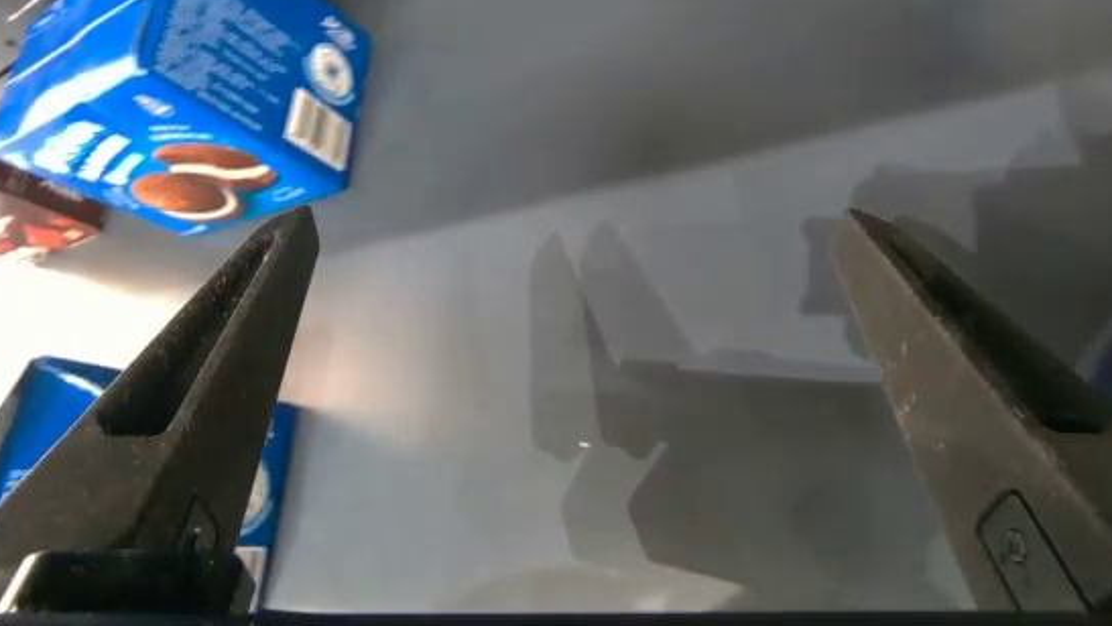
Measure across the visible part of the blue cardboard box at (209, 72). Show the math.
True span ≈ 12.8 cm
Edge pixels: (48, 6), (354, 133)
Span in pixels = √((354 - 48)² + (133 - 6)²) = 331 px
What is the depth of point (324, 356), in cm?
25.0
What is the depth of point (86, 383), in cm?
18.5
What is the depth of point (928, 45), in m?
0.18
